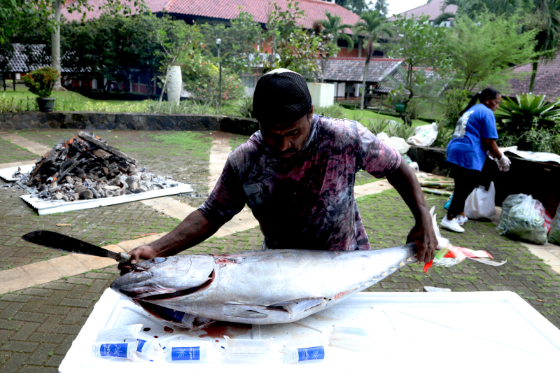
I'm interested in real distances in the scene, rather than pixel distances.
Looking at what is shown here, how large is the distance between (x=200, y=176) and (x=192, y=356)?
650cm

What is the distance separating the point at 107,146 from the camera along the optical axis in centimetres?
696

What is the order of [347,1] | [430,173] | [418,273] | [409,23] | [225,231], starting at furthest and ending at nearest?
[347,1], [409,23], [430,173], [225,231], [418,273]

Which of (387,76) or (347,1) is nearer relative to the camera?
(387,76)

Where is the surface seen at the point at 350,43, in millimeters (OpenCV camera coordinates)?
(6218, -12622, 35500)

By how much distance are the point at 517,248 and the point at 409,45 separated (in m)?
13.2

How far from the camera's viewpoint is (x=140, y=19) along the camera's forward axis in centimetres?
2230

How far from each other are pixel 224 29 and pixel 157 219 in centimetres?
2033

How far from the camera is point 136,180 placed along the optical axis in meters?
6.54

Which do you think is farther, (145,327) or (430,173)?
(430,173)

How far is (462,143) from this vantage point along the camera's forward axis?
5422mm

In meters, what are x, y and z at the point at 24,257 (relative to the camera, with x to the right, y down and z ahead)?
(-2.59, 0.72, 4.08)

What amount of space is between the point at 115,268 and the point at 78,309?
0.75 m

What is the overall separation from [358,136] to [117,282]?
3.98 ft

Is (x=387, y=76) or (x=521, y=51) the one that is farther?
(x=387, y=76)

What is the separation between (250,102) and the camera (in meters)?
14.0

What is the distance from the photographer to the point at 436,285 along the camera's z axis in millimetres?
3945

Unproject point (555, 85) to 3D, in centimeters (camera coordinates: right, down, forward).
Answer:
(1499, -552, 2186)

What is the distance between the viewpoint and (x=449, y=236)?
17.5 ft

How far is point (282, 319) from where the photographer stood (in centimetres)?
164

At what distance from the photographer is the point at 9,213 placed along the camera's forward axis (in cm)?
540

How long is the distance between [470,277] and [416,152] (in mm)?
5528

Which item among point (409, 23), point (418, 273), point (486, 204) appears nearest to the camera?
point (418, 273)
